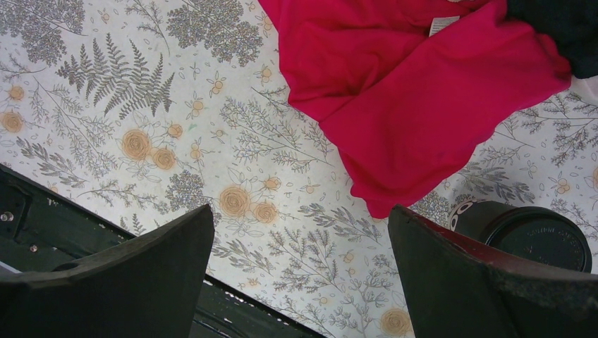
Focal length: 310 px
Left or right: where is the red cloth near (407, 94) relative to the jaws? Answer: Right.
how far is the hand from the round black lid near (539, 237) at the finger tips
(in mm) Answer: 220 mm.
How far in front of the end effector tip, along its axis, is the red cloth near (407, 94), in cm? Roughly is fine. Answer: 19 cm.
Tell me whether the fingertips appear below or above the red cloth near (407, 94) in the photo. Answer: Below.
